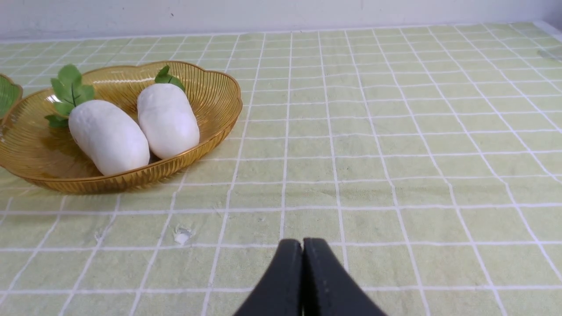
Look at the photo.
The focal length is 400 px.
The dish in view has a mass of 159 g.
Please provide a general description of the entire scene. An amber-brown dish with a wavy rim sits at the left, holding two white, radish-like items with green leaves. The dish rests on a pale green surface marked with white lines, most of which is empty. A dark, pointed object, probably part of the gripper, is visible at the bottom edge.
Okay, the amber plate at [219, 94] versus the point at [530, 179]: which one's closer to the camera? The point at [530, 179].
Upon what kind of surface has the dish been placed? The dish has been placed on a flat, pale green surface resembling a tabletop.
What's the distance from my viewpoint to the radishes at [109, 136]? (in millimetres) 364 millimetres.
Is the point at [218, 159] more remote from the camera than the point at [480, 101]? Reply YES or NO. NO.
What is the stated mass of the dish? The stated mass of the dish is 159 g.
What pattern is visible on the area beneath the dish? A grid of white lines
